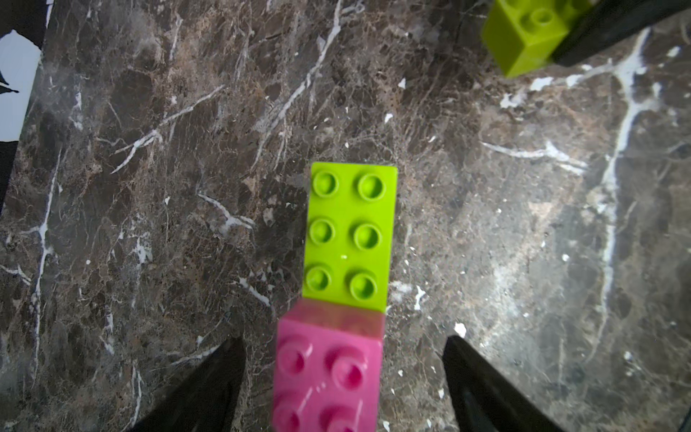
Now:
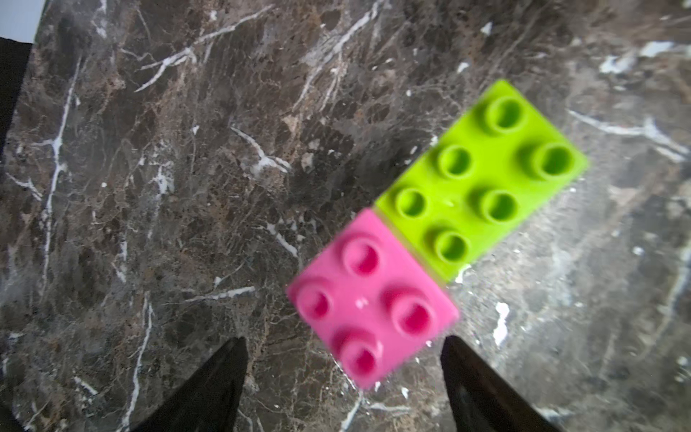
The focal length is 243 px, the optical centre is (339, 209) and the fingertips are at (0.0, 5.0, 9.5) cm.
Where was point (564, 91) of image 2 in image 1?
[475, 127]
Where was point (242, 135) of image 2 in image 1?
[209, 200]
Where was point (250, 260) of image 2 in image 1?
[228, 315]
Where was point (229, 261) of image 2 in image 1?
[209, 319]
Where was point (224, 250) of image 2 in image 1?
[202, 309]
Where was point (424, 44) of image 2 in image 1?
[353, 102]
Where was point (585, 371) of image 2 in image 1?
[545, 378]
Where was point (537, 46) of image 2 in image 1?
[446, 93]
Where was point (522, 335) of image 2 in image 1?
[482, 352]
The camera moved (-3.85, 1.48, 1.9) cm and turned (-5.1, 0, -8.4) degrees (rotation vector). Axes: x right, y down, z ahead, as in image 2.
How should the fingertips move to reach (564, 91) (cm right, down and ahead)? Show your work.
In image 1: (475, 127)
Lens distortion: small
Without the rotation = (475, 127) rotated by (5.1, 0, 8.4) degrees = (492, 124)
Disparity in x = 492 - 564 = -72 px
Pixels from centre = 492 - 339 = 153 px
Depth = (focal length * move right - pixels from centre * move ahead) / disparity = (243 * (-3.85) - 153 * 1.9) / (-72) = (-935.55 - 290.7) / (-72) = -1226.25 / (-72) = 17.0 cm
Right of the camera ~ 15.9 cm
Down from the camera ~ -7.8 cm
Offset = (right, down, depth) - fingertips = (15.9, -7.8, 17.0) - (0.0, 5.0, 9.5) = (15.9, -12.8, 7.5) cm
Would closing now pinch that exact spot? no
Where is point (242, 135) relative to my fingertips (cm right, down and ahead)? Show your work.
In image 1: (209, 200)
Lens distortion: small
Without the rotation = (209, 200) rotated by (5.1, 0, 8.4) degrees = (212, 159)
Disparity in x = 212 - 242 = -30 px
Pixels from centre = 212 - 339 = -127 px
Depth = (focal length * move right - pixels from centre * move ahead) / disparity = (243 * (-3.85) - (-127) * 1.9) / (-30) = (-935.55 - (-241.3)) / (-30) = -694.25 / (-30) = 23.1 cm
Right of the camera ~ -9.2 cm
Down from the camera ~ -6.6 cm
Offset = (right, down, depth) - fingertips = (-9.2, -6.6, 23.1) - (0.0, 5.0, 9.5) = (-9.2, -11.6, 13.6) cm
Would closing now pinch that exact spot? no
